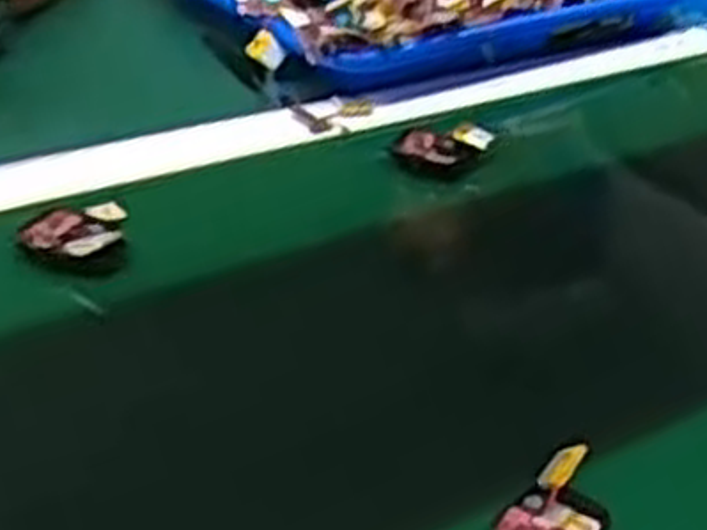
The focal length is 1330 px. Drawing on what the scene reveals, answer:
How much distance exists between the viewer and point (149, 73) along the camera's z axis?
0.854 metres

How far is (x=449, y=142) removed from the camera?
0.780 meters

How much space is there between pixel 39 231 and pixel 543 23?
14.86 inches

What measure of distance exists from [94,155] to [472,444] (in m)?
0.748

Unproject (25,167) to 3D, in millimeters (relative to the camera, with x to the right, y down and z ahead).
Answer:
(-184, -56, 807)

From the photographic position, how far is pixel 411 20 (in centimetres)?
85.3

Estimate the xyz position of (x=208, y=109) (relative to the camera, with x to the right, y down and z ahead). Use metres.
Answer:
(-0.085, -0.093, 0.823)

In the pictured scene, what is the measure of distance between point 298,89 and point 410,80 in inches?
2.70

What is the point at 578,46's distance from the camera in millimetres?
933

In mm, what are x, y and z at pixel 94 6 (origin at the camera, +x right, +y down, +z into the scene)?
(-172, -175, 949)

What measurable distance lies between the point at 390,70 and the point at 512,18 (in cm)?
10.1

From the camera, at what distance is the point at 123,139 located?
813 mm

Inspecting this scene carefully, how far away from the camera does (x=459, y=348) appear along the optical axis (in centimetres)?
143.9

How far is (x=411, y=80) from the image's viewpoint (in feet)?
2.758

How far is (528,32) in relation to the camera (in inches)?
34.65

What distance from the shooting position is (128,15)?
93.6 centimetres
